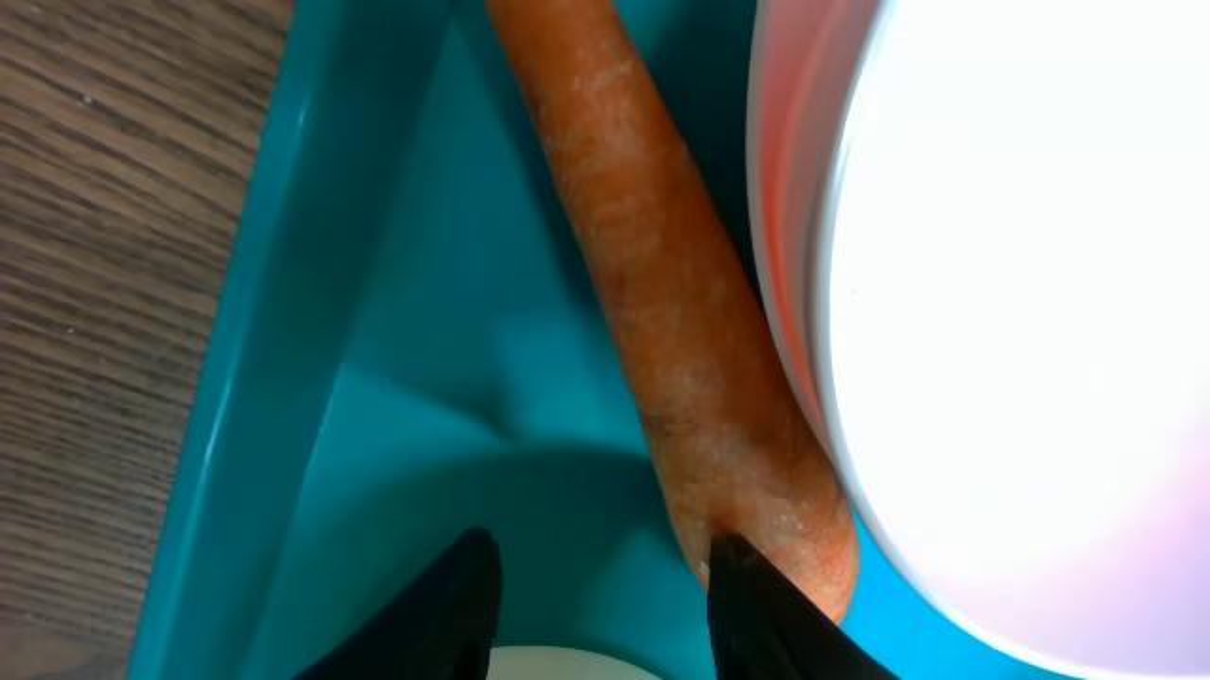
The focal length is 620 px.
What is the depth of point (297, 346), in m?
0.097
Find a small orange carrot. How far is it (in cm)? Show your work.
Location: (749, 482)
Edges: (610, 328), (746, 280)
Apparent size = √((746 − 610)² + (328 − 280)²) = 144 px
Actual size ≈ 2.2 cm
Depth = focal length × actual size / apparent size = 620 × 2.2 / 144 = 9.5 cm
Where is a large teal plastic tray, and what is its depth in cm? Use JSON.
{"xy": [413, 412], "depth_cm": 11.0}
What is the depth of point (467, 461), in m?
0.115
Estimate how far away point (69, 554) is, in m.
0.116
